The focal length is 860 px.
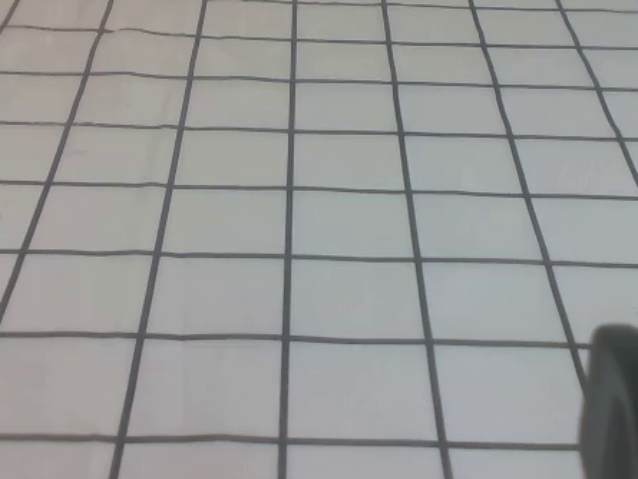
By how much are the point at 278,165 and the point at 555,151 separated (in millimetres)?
118

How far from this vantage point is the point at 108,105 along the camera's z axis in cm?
38.2

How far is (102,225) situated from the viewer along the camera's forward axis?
32.4cm

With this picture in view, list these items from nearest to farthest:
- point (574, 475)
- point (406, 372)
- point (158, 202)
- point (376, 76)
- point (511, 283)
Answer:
point (574, 475), point (406, 372), point (511, 283), point (158, 202), point (376, 76)

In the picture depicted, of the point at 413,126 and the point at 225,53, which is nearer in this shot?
the point at 413,126

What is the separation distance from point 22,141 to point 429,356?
194 mm

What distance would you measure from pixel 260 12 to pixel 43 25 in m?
0.11

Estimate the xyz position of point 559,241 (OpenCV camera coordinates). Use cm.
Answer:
(9.1, 0.1, 32.7)

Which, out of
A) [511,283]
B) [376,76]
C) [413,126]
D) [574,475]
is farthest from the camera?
[376,76]

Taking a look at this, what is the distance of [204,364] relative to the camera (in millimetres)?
278

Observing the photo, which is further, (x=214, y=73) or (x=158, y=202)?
(x=214, y=73)

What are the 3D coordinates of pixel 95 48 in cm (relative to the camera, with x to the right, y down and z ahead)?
(-10.8, -9.2, 41.7)

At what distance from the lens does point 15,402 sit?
0.27 metres

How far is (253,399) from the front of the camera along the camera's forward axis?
0.881ft

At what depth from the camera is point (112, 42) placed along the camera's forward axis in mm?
421

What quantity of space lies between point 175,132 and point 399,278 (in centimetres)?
12.3

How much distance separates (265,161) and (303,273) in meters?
0.07

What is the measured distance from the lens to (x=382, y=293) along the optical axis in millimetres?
304

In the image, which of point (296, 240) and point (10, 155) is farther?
point (10, 155)

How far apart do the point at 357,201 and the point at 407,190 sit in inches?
0.86

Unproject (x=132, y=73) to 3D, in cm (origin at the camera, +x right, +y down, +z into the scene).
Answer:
(-8.7, -7.7, 40.2)

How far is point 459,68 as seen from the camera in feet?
1.36

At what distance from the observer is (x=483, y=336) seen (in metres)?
0.29
